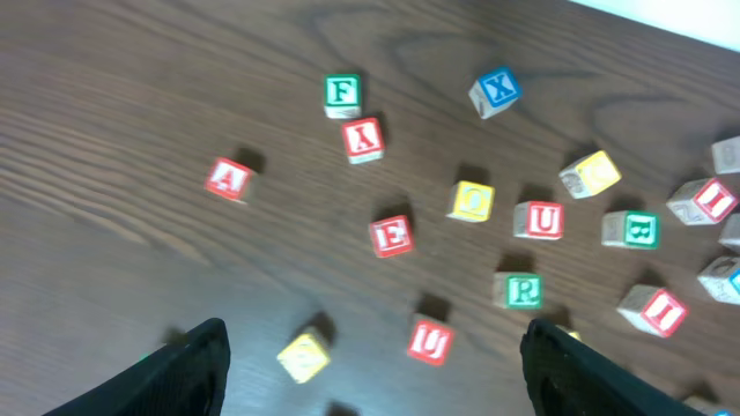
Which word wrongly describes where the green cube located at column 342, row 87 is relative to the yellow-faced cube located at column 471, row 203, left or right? right
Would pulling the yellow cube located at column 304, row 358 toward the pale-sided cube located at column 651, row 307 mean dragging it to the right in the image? yes
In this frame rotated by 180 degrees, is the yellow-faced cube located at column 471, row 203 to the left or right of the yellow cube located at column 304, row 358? left
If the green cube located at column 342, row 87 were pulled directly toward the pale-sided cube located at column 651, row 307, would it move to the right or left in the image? right
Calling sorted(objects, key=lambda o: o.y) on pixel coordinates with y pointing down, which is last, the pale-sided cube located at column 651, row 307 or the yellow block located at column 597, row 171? the pale-sided cube
